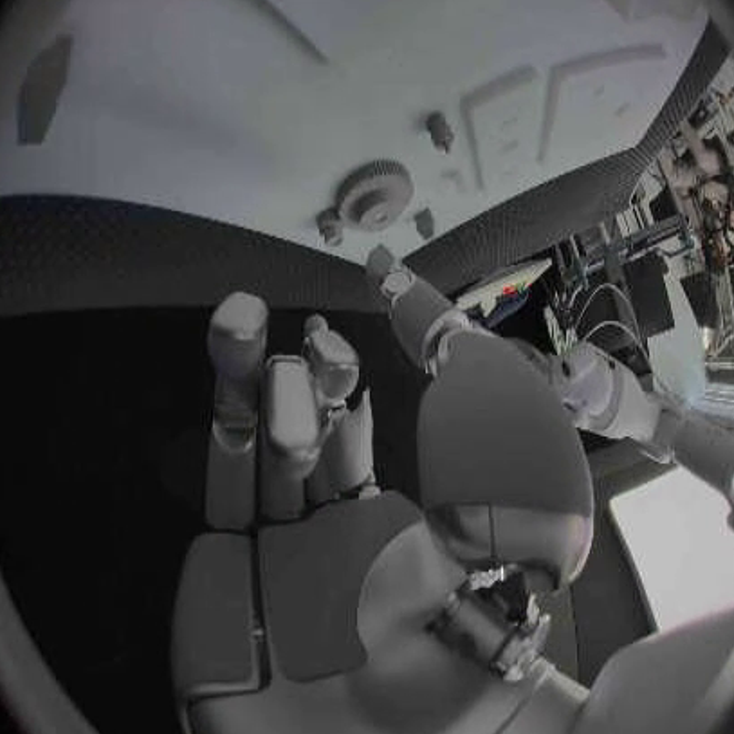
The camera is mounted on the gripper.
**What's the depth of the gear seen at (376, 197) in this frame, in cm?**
15.4 cm

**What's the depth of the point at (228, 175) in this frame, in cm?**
10.9 cm

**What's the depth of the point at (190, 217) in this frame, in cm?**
12.5 cm

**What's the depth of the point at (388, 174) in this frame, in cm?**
14.2 cm

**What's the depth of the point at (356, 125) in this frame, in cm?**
11.0 cm

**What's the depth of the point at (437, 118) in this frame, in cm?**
11.2 cm

